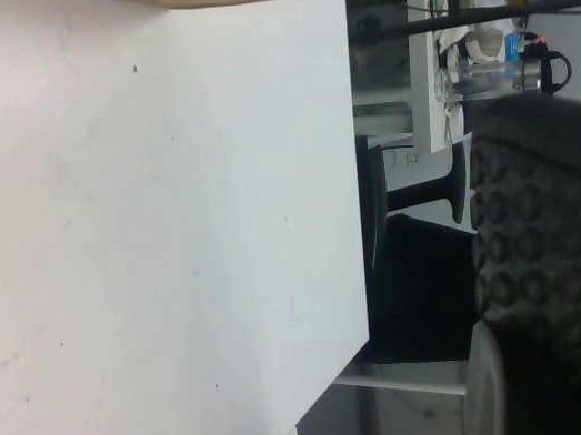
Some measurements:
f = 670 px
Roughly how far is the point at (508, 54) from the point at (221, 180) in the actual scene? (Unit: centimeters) 132.2 centimeters
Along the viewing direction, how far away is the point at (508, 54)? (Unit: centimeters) Around 164.2 centimeters.
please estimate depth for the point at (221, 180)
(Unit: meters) Around 0.511 meters.
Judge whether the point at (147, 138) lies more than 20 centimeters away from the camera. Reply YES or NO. YES
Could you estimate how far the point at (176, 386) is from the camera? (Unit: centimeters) Depth: 44.7 centimeters.
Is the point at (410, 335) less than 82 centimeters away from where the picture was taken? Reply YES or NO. NO
